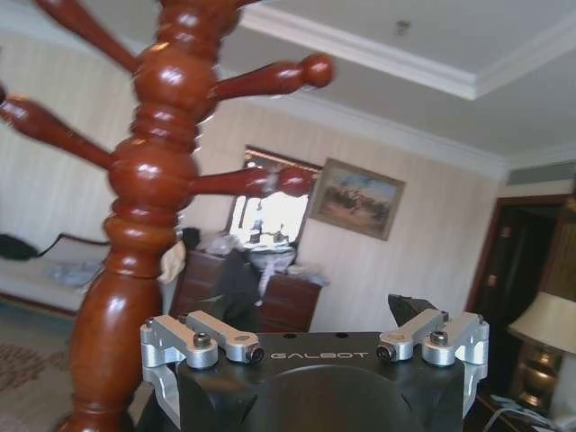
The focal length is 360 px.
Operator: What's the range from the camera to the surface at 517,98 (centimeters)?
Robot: 233.1 centimeters
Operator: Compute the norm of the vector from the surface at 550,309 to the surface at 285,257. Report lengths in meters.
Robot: 1.861 meters
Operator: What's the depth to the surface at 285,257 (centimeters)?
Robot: 299.3 centimeters
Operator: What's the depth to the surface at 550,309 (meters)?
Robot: 2.214 meters
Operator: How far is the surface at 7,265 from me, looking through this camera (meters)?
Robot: 2.813 meters
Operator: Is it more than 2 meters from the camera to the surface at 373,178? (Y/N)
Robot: Y
